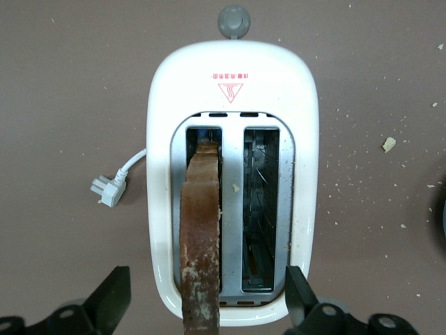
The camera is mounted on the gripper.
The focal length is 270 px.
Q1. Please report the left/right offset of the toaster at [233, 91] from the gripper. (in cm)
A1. Right 1.6 cm

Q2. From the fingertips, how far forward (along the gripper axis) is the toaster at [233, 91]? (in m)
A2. Around 0.031 m

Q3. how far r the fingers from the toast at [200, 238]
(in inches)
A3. Around 1.9 in

